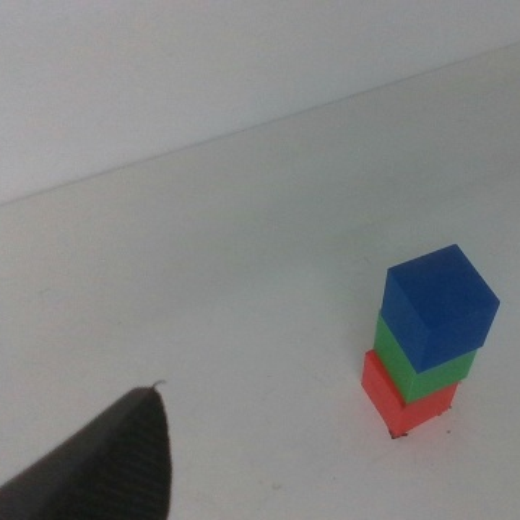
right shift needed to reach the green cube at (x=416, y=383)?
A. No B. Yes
B
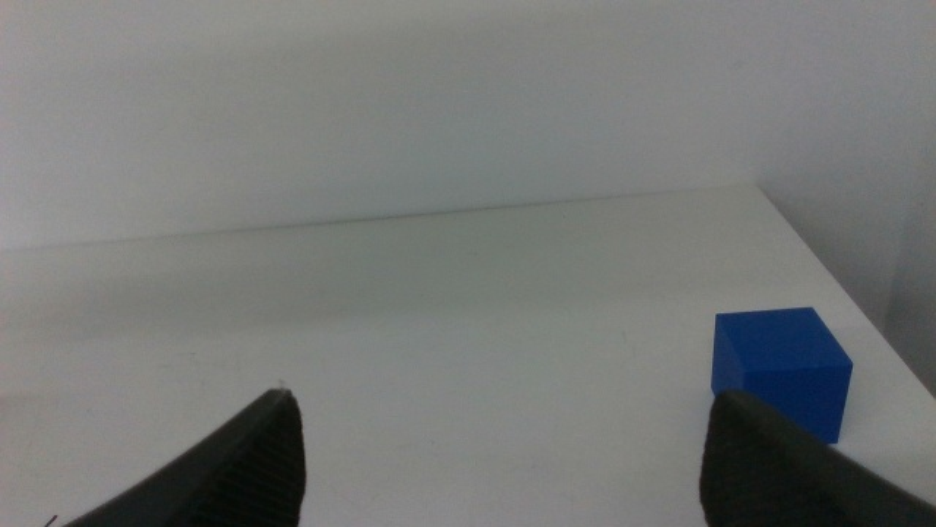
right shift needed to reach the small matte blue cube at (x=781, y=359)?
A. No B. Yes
B
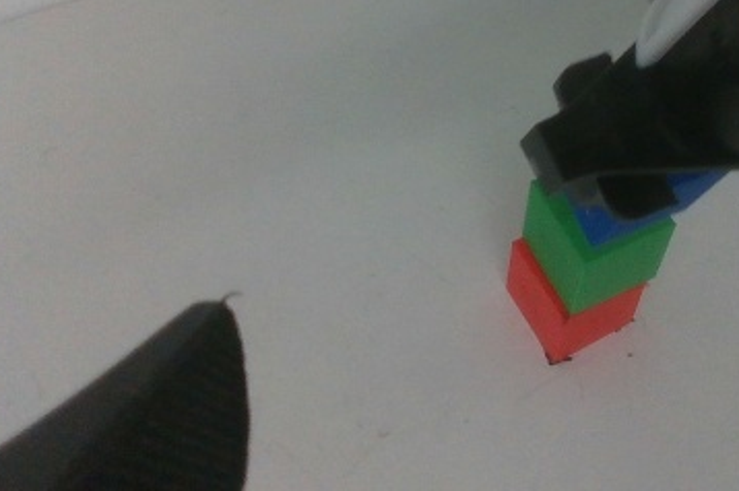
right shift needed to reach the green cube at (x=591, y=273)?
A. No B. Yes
B
